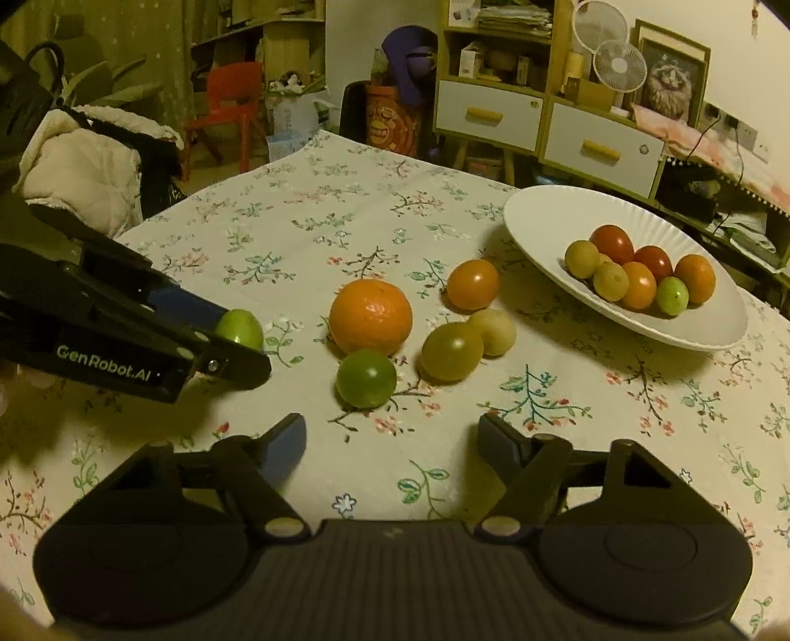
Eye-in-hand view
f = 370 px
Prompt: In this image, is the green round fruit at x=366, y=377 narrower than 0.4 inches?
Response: No.

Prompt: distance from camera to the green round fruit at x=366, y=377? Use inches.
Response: 6.3 inches.

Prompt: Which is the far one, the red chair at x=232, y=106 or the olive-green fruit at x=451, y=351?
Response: The red chair.

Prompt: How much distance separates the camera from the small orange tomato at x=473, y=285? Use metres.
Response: 0.210 metres.

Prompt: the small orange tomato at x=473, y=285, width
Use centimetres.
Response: 3.5 centimetres.

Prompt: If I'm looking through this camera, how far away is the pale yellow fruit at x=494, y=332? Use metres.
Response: 0.183 metres.

